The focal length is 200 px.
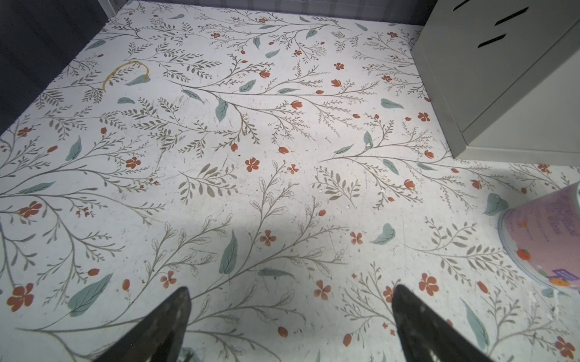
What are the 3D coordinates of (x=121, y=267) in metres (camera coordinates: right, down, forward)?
(-0.143, 0.068, 0.172)

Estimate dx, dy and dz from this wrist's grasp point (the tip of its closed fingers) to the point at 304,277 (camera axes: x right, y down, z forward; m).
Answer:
(0.013, 0.027, 0.081)

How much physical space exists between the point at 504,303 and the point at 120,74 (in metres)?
0.497

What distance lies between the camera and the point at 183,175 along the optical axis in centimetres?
21.6

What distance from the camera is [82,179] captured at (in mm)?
208

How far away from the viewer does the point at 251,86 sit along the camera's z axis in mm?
287

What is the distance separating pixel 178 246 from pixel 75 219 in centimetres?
10.3

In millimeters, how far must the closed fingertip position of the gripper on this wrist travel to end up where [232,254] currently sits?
101

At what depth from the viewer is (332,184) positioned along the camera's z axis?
219 mm

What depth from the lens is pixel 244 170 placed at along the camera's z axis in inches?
8.75

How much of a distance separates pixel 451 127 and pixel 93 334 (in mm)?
393

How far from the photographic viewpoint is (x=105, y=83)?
27.7 cm

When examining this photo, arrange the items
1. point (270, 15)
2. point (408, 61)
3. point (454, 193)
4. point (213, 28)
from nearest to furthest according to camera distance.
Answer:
1. point (454, 193)
2. point (408, 61)
3. point (213, 28)
4. point (270, 15)

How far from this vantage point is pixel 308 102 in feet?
0.909

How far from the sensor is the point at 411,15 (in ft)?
1.382

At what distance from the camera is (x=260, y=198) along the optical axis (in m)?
0.207

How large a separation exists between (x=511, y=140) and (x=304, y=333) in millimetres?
274

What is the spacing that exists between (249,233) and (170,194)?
90mm

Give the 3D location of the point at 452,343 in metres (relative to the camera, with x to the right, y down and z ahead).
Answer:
(0.050, 0.047, 0.063)

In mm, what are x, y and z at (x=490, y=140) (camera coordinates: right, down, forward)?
(212, -40, 216)

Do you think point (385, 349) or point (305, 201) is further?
point (305, 201)

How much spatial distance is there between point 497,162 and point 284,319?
292mm

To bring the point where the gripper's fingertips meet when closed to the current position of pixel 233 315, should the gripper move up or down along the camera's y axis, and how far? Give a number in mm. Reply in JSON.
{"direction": "down", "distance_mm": 48}

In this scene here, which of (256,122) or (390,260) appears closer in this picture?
(390,260)

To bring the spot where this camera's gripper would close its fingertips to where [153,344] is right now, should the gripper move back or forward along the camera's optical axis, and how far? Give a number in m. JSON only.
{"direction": "back", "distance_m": 0.024}

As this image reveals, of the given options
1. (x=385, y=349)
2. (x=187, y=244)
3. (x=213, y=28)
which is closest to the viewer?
(x=385, y=349)

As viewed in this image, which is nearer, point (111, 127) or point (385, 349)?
point (385, 349)
